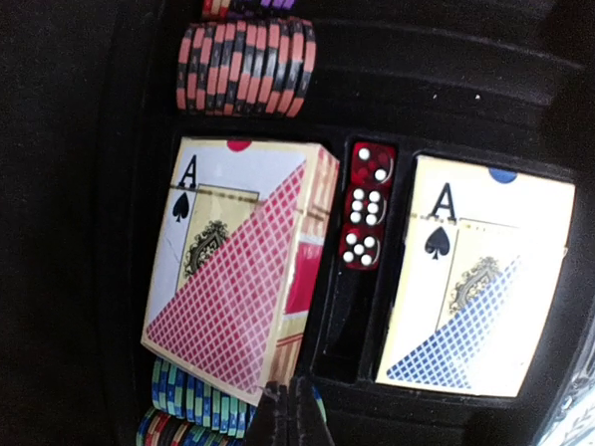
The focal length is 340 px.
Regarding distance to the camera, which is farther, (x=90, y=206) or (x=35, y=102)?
(x=90, y=206)

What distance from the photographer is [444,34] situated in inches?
4.13

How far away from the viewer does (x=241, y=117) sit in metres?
0.128

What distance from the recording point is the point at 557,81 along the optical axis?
0.329 ft

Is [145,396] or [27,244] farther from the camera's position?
[145,396]

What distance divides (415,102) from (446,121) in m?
0.015

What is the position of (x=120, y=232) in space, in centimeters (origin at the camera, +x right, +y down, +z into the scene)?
(-7.7, 0.4, 13.4)

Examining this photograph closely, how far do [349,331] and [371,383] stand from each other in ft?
0.090

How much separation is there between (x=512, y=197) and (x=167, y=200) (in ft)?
0.440

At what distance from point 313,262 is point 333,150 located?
0.041 metres

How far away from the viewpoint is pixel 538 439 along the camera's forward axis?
99mm

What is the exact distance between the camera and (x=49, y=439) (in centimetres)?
12.4

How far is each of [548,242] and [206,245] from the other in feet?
0.425

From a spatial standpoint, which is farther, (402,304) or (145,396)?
(145,396)

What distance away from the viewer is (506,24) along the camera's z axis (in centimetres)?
11.0

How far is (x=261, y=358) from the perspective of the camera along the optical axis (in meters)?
0.109

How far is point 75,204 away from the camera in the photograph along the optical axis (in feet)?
0.423

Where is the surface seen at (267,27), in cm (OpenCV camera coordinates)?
(-1.0, -7.0, 10.7)

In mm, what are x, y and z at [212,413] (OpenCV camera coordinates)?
(-36, 83, 128)

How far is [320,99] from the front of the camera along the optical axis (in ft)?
0.442

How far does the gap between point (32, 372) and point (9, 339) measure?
2.2 cm
